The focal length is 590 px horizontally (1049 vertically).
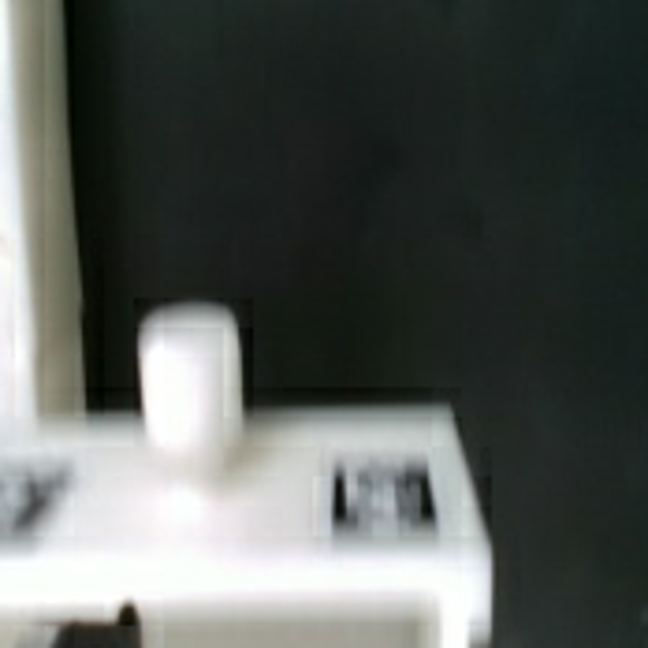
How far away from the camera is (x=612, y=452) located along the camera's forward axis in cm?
18.9

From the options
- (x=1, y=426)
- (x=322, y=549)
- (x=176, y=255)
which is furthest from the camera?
(x=176, y=255)

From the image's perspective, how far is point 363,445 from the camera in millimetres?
129

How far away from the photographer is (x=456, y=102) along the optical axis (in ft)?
0.583

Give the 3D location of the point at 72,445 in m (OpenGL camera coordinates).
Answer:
(-0.055, -0.015, -0.133)

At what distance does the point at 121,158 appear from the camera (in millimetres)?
186

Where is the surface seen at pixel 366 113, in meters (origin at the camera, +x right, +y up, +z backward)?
(0.013, 0.036, -0.180)

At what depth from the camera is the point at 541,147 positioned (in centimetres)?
17.8

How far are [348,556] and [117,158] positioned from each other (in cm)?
12.0

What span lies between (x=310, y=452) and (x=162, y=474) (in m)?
0.031

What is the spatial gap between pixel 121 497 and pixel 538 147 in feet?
0.431

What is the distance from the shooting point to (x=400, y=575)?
9.9 cm

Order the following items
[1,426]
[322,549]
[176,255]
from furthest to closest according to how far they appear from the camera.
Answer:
[176,255], [1,426], [322,549]

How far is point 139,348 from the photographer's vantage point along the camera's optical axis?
0.193 m

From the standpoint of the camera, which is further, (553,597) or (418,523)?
(553,597)

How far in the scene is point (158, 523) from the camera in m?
0.110

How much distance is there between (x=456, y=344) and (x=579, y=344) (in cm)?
3.9

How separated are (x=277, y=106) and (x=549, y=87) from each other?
8.2 cm

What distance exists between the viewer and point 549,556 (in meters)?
0.195

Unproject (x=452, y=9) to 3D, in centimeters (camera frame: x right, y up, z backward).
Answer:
(3.8, 5.2, -17.4)

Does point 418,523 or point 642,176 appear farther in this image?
point 642,176

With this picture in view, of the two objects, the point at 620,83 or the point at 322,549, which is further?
the point at 620,83

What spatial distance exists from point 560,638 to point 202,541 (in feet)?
0.472
